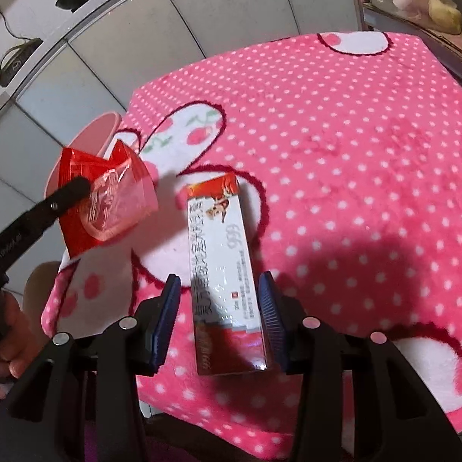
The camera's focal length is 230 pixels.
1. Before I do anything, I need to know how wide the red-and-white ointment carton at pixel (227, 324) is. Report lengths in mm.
I'd put it at 33 mm.
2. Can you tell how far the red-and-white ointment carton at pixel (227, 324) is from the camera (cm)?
10.7 cm or so.
